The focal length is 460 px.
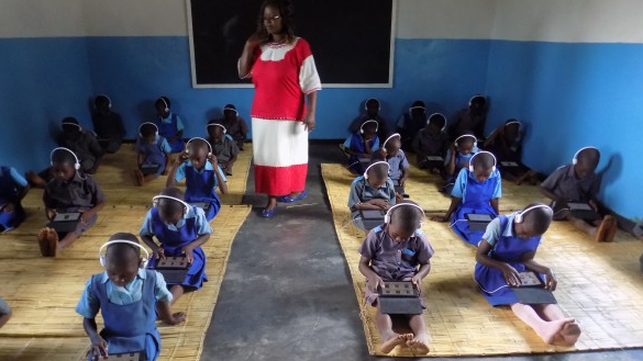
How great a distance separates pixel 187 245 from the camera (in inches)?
107

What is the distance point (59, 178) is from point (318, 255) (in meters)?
2.04

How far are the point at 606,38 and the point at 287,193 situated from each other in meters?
3.05

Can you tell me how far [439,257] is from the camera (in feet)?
10.5

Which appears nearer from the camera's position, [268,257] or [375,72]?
[268,257]

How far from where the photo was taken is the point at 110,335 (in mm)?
1978

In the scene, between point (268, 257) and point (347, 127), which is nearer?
point (268, 257)

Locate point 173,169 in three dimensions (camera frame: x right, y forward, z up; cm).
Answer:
(-129, 399, 9)

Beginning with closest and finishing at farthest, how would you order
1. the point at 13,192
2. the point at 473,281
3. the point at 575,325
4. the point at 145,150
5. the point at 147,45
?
the point at 575,325 → the point at 473,281 → the point at 13,192 → the point at 145,150 → the point at 147,45

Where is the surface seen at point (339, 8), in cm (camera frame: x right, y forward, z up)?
(22, 591, 219)

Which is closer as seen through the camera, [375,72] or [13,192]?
[13,192]

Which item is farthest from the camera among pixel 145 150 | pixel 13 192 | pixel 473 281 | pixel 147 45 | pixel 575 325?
pixel 147 45

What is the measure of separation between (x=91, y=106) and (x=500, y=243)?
5.45 m

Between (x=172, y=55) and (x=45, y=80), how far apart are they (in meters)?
1.59

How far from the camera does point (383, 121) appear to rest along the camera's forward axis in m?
5.97

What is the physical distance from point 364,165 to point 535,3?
2.62m

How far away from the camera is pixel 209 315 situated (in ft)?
8.14

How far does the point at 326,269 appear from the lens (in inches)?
120

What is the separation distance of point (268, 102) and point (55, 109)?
9.59 feet

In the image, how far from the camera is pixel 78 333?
7.60 ft

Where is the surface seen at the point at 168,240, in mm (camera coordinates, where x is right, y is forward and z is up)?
(-917, 2747, -363)

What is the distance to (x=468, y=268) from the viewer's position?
3065 mm

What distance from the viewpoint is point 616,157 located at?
3.89 metres
